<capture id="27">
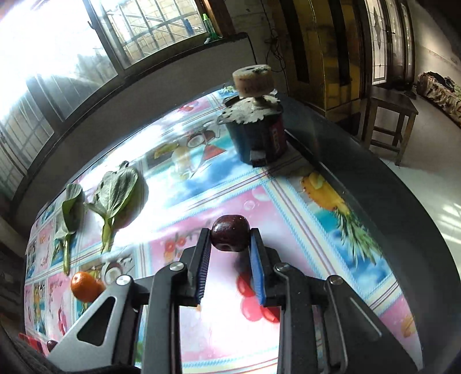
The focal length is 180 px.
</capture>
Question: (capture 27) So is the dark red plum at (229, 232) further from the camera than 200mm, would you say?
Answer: No

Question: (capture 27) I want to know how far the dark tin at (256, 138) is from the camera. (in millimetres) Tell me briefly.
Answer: 150mm.

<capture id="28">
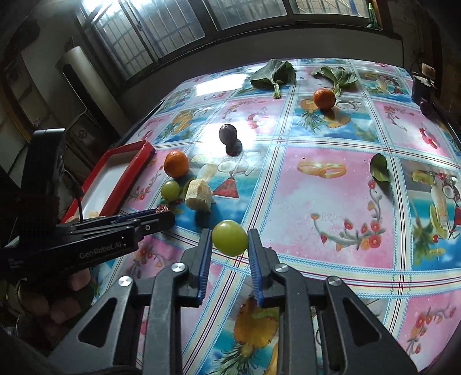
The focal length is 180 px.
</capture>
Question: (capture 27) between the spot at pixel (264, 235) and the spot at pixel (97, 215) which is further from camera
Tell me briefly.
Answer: The spot at pixel (97, 215) is more distant.

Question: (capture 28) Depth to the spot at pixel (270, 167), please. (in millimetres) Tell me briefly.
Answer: That's 192mm.

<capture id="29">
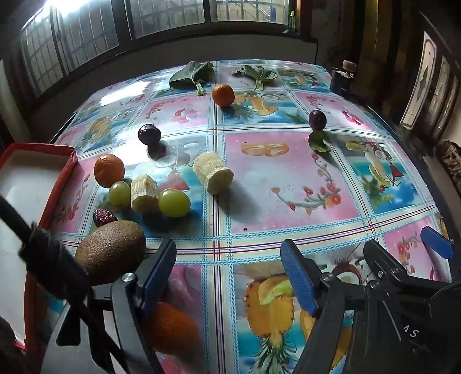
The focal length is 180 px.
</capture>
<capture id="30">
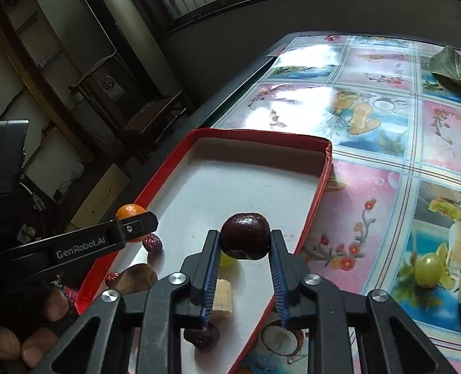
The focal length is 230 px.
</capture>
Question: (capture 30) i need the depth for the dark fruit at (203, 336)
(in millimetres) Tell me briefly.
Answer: The camera is 140mm from the dark fruit at (203, 336).

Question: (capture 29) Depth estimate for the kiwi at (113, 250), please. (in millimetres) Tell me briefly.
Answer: It's 92mm away.

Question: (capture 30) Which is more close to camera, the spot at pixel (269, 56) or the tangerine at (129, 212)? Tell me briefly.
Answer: The tangerine at (129, 212).

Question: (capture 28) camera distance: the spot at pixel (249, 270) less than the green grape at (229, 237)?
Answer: No

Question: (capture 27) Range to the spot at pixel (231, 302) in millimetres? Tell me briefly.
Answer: 106mm.

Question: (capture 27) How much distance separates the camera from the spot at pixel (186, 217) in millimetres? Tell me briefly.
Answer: Looks like 166mm.

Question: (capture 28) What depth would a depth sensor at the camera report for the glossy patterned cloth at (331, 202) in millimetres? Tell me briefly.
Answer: About 141mm from the camera.

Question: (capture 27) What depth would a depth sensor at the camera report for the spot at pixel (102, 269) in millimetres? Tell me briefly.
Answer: The spot at pixel (102, 269) sits about 154mm away.

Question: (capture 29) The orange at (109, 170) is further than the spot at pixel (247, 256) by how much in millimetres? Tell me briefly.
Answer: My estimate is 31mm.

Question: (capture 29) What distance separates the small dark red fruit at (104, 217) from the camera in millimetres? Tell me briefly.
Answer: Roughly 133mm from the viewpoint.

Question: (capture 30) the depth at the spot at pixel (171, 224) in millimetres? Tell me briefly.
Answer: It's roughly 256mm from the lens.

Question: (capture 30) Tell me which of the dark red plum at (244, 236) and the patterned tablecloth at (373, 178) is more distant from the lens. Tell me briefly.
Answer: That would be the patterned tablecloth.

